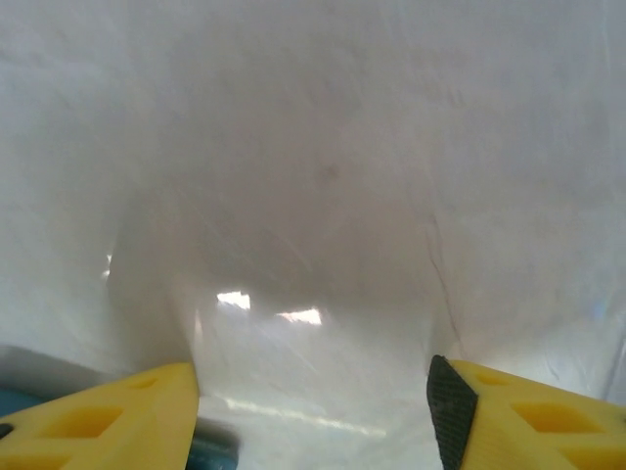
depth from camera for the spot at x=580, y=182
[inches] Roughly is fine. 3 in.
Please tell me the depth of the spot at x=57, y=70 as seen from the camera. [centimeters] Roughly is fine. The depth is 6 cm.
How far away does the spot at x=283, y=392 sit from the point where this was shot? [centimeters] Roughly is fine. Roughly 10 cm from the viewpoint.
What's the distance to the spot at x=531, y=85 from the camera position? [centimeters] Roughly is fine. Close to 7 cm.
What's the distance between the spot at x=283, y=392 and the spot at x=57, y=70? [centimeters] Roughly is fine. Just about 8 cm.
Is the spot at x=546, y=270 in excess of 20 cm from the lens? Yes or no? No.
